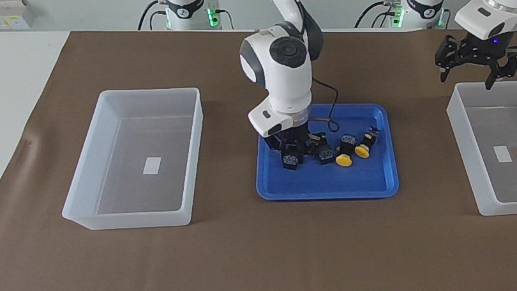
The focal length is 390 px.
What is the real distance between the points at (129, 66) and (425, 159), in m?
0.869
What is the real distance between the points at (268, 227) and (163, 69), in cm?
57.0
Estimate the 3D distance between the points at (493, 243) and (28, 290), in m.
0.979
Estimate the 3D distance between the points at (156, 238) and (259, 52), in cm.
47.1
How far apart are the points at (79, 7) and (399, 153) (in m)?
1.740
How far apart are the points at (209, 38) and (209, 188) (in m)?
0.502
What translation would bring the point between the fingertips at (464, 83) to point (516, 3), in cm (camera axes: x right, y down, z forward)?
0.4, -11.3, -19.7
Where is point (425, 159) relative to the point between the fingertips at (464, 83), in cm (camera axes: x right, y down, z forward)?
-2.9, 18.1, 17.6
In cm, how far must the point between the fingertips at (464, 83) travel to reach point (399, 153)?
26.2
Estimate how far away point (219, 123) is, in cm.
103.8
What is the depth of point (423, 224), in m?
0.888
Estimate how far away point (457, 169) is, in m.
0.967
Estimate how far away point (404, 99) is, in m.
1.098
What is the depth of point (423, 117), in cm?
106.1
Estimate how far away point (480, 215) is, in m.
0.901
